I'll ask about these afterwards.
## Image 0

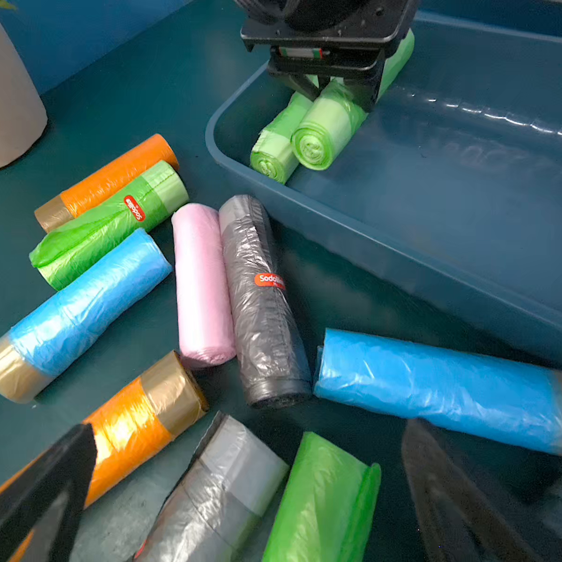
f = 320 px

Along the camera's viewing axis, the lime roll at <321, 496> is 16 cm out.
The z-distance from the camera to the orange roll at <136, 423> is 20 cm.
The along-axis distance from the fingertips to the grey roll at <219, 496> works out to 4 cm.
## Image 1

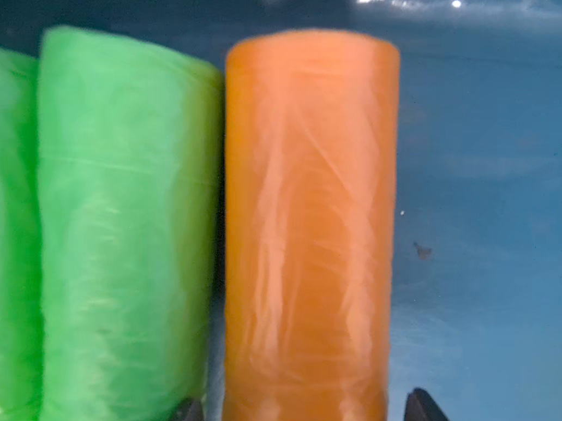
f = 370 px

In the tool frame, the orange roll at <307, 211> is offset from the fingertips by 0 cm right, 5 cm up and 0 cm forward.
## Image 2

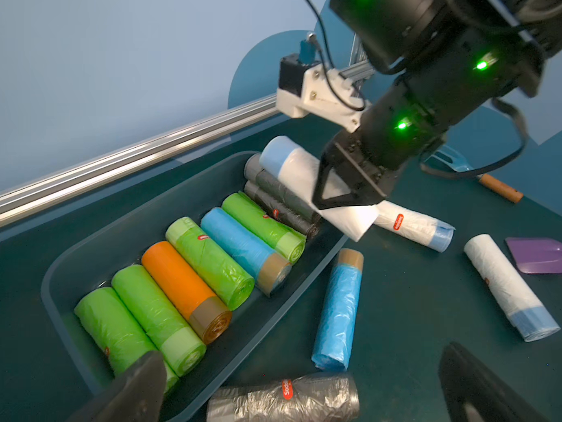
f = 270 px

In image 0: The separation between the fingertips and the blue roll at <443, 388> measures 14 cm.
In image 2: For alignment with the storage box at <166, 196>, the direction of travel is left.
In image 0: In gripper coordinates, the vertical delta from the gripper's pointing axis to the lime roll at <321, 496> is 8 cm down.
